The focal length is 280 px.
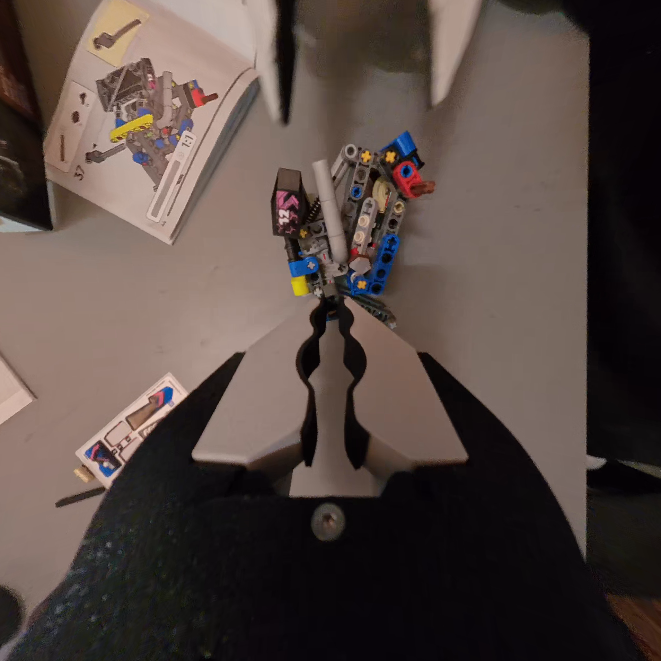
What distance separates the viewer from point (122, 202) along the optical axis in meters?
0.190

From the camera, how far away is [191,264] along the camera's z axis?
0.641ft

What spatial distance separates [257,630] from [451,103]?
27.9cm

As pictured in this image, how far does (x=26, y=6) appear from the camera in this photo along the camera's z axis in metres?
0.188

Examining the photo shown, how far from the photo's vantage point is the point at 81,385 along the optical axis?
193 mm

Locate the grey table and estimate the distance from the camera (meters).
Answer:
(106, 303), 0.193 meters

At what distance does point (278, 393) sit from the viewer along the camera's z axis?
0.266 feet

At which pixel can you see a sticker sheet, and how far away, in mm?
[128,432], 194 mm

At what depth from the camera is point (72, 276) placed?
19.2 cm

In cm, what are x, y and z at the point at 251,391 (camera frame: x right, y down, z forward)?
(-2.3, 1.8, 8.2)

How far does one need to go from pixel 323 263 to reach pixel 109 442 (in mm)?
193

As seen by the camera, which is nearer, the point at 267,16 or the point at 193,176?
the point at 267,16

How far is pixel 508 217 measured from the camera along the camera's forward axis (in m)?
0.203

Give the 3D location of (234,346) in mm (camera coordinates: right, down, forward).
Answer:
(-68, 11, 197)

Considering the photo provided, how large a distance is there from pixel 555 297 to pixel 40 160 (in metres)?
0.367

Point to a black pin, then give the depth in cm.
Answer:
(79, 497), 19.0 cm

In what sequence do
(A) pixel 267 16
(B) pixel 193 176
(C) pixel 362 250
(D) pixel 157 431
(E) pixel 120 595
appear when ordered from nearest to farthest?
(E) pixel 120 595, (D) pixel 157 431, (A) pixel 267 16, (C) pixel 362 250, (B) pixel 193 176

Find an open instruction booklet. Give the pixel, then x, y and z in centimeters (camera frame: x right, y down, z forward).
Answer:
(149, 141), at (-12.1, -12.6, 18.5)

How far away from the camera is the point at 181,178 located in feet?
0.615

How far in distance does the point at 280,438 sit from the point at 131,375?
7.01 inches

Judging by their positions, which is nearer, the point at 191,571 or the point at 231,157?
the point at 191,571
